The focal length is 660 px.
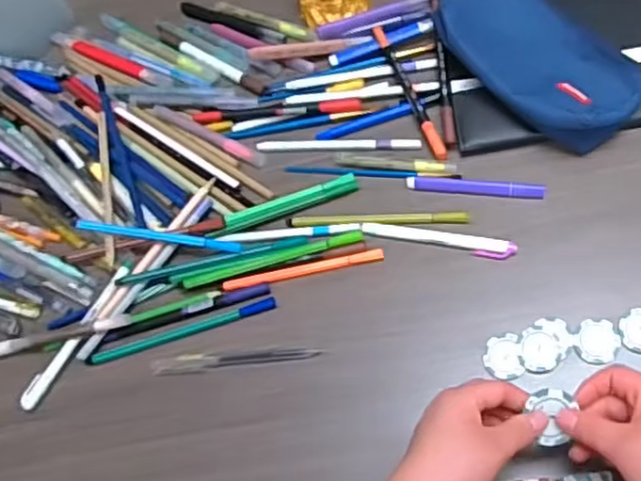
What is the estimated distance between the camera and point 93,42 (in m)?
0.775

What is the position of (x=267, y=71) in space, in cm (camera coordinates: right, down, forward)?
(-4.2, -16.8, 71.2)

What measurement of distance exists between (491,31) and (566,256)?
228 millimetres

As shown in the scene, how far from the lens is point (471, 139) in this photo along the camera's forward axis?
61.6cm

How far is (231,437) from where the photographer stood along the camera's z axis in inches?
22.49

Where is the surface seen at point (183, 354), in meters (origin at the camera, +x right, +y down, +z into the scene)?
(-0.107, 0.099, 0.606)

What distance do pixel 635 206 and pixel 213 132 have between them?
40.5cm

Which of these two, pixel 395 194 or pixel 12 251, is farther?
pixel 12 251

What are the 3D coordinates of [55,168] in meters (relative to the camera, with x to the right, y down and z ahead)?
(-0.232, -0.064, 0.708)

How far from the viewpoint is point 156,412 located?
0.593m

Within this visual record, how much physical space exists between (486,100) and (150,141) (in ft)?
1.056

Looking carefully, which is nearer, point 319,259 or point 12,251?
point 319,259

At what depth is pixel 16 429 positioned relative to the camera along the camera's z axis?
0.617 m

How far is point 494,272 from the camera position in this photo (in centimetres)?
56.5

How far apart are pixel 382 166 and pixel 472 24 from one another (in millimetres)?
159

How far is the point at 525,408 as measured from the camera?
42.2cm

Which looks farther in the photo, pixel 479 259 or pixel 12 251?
pixel 12 251

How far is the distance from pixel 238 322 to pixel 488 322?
0.218 m

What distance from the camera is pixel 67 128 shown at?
0.725 metres

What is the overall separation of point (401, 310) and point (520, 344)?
10.8 centimetres

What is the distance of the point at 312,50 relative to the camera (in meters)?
0.699
